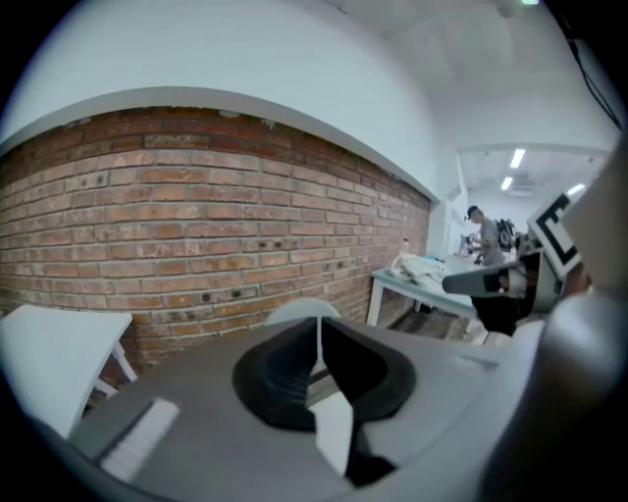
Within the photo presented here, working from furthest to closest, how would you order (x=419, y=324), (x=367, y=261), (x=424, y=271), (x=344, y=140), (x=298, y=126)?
(x=419, y=324) → (x=367, y=261) → (x=424, y=271) → (x=344, y=140) → (x=298, y=126)

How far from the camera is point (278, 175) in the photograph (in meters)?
0.53

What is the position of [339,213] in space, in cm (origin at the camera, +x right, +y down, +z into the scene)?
(11.5, -16.4, 71.8)

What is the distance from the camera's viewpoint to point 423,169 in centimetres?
98.6

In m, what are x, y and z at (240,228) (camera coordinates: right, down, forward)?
(-0.262, -0.061, 0.482)

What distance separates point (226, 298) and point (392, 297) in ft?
4.20

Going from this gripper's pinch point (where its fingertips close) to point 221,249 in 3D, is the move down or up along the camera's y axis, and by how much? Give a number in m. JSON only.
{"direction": "up", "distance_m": 0.042}

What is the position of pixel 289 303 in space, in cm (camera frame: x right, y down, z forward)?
(-8.6, 19.1, 46.9)

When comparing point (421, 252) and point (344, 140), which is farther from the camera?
point (421, 252)

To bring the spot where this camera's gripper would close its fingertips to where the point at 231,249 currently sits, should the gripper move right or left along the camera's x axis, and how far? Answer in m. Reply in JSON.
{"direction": "left", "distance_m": 0.303}

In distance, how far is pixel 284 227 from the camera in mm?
572

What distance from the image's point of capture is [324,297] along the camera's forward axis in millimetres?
742

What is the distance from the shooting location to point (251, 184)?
0.48 metres

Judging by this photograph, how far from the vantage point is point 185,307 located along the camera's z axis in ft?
1.30

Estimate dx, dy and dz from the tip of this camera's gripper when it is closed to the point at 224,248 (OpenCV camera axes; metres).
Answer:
(-0.322, -0.045, 0.349)

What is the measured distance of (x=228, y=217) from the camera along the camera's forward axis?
451mm

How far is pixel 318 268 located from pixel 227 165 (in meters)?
0.56

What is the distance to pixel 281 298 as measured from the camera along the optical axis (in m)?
0.60

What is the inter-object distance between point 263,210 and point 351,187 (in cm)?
48.1

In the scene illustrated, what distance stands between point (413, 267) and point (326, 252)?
1.613 ft

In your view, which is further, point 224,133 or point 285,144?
point 285,144

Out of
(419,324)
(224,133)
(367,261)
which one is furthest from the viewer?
(419,324)

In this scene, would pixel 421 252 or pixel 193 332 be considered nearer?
pixel 193 332

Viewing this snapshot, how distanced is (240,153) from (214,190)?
16.1cm

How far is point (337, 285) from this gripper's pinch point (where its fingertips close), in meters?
0.70

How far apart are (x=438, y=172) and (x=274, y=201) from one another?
5.967 feet

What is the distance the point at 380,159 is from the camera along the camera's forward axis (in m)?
0.69
